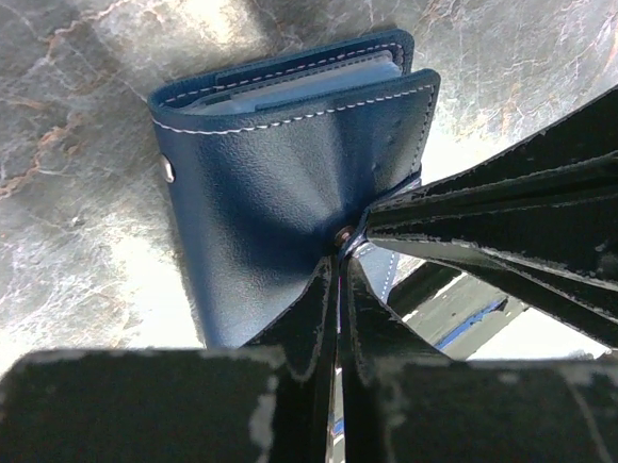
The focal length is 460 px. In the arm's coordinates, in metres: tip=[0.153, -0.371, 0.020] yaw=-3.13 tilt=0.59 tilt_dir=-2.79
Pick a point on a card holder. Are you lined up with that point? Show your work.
Card holder: at (279, 167)
Where the gripper would land: (311, 234)
Error right in the picture ≈ -0.016 m
Error up in the picture ≈ 0.045 m
Picture right, in the arm's axes = (cos(yaw), sin(yaw)) = (cos(-3.13), sin(-3.13)) = (-1.000, -0.012)
Picture up, in the arm's axes = (-sin(yaw), cos(yaw)) = (0.012, -1.000)
Move = error right · picture right + error up · picture up = -0.016 · (-1.000, -0.012) + 0.045 · (0.012, -1.000) = (0.017, -0.045) m
New position = tip + move = (0.153, -0.371) + (0.017, -0.045) = (0.170, -0.416) m
Distance to move = √(0.017² + (-0.045)²) = 0.048 m
Lined up (within 0.02 m)? 0.048 ≥ 0.02, so no
